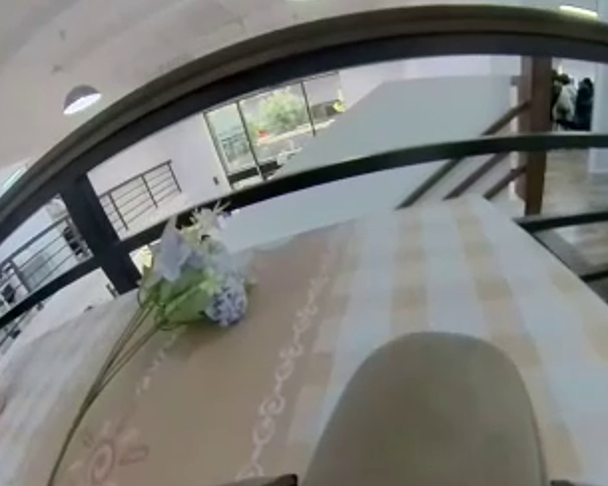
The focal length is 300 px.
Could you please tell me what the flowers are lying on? The flowers are lying on the cloth-covered table.
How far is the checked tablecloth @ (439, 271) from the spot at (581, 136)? about 51.0 cm
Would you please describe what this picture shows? A bunch of flowers with long stems lies on a table with a checked tablecloth beside a dark railing, with a bright indoor space and windows beyond.
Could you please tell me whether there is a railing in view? Yes, there is a dark railing in view.
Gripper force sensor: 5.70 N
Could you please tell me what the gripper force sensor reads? The gripper force sensor reads 5.70 N.
